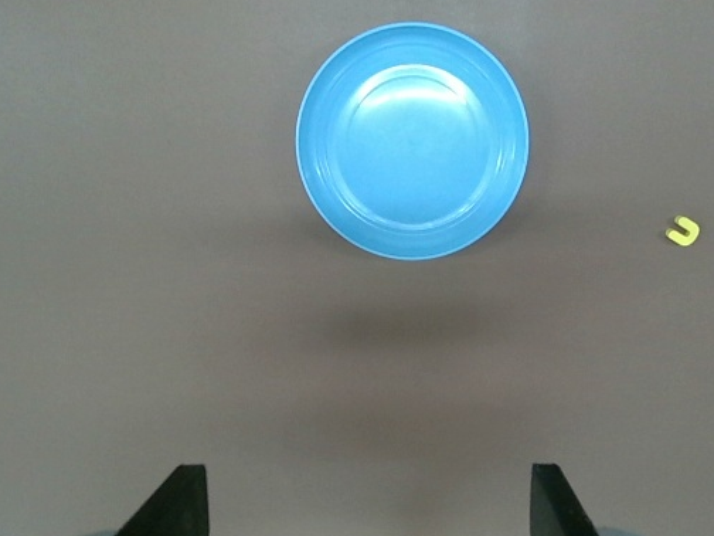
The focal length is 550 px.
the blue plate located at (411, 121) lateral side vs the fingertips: right
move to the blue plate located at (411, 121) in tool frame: 0.015 m to the right; 0.163 m up; 0.332 m forward
